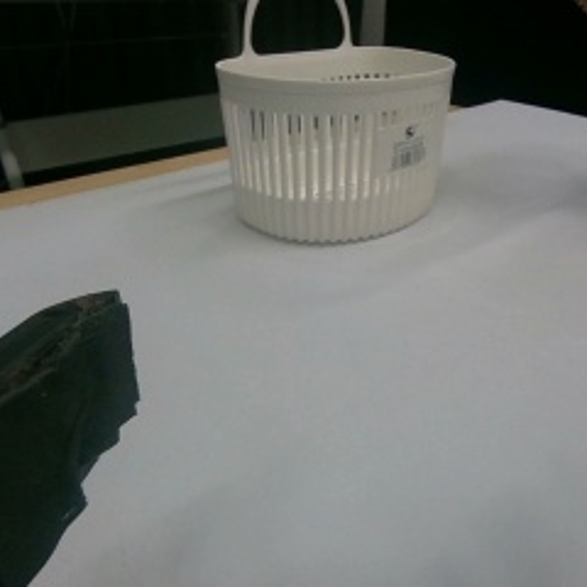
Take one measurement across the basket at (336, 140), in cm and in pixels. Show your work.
Actual size ≈ 13.9 cm
Opposite edges: (223, 122), (443, 122)
Size in pixels = 443 − 223 = 220 px
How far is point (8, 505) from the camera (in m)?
0.06
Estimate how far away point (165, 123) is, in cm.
181.4
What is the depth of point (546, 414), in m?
0.22
